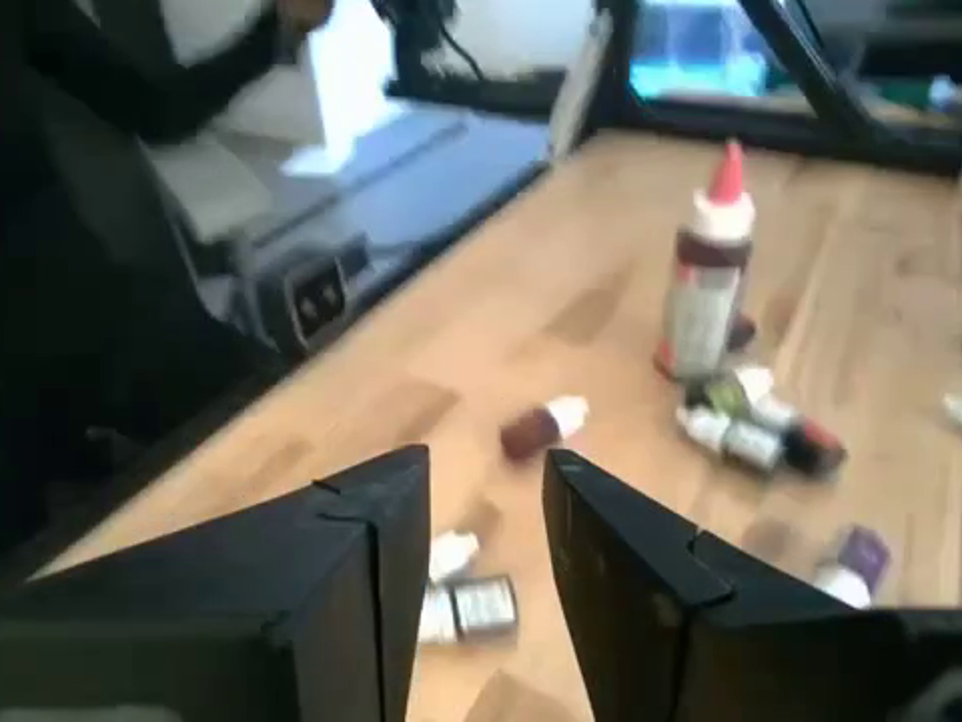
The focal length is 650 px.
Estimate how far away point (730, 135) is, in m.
0.594
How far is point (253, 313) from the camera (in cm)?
36.3
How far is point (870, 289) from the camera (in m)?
0.399
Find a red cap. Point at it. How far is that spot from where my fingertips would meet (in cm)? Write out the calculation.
Where the fingertips would meet: at (498, 476), depth ≈ 10.9 cm
Red cap: at (730, 177), depth ≈ 28.8 cm
Forward = object depth - fingertip depth = 28.8 - 10.9 = 17.9 cm
Right of the fingertips ≈ 12.0 cm
Down from the fingertips ≈ -10.2 cm
Distance = √(forward² + right² + down²) = √(17.9² + 12.0² + (-10.2)²) = 23.8 cm
